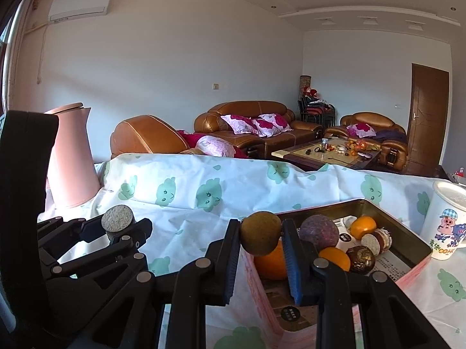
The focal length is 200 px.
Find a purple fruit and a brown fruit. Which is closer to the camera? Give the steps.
Purple fruit: at (318, 229), depth: about 21.2 cm
Brown fruit: at (261, 229), depth: about 10.8 cm
Comparison: 10.8 < 21.2
Answer: brown fruit
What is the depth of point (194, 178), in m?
0.343
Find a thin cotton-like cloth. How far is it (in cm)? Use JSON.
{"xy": [190, 196], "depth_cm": 32.9}
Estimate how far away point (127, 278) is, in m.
0.075
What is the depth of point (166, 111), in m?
2.275
